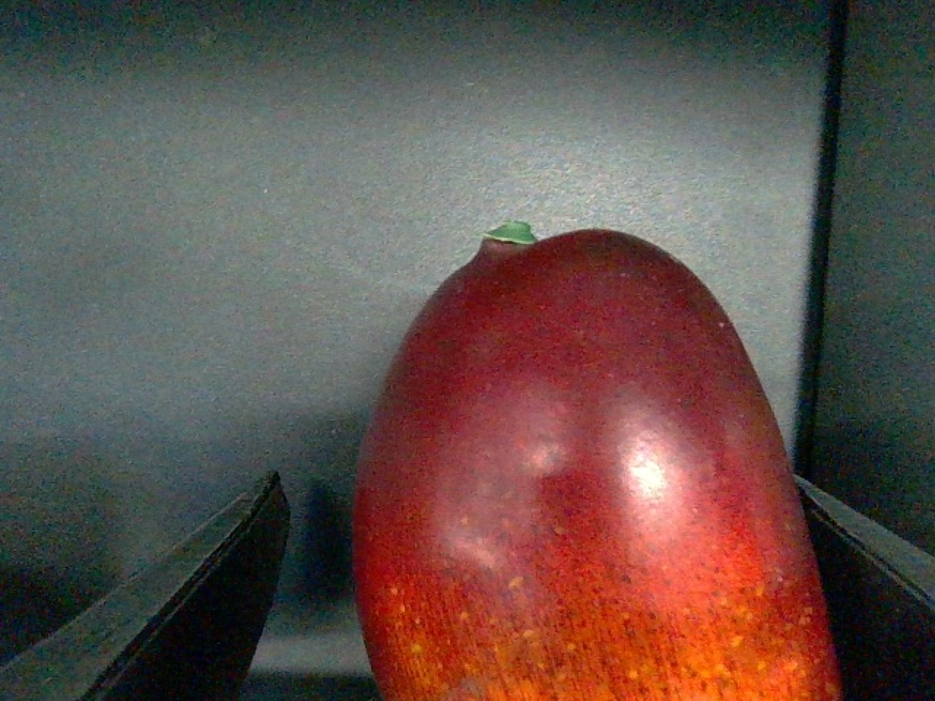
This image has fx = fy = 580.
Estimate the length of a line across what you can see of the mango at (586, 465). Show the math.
Actual size ≈ 5.6 cm
Endpoints: (358, 465), (789, 465)
Size in the image = 789 - 358 = 431 px
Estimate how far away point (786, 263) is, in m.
0.12
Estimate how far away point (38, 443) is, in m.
0.11
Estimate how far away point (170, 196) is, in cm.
11.6
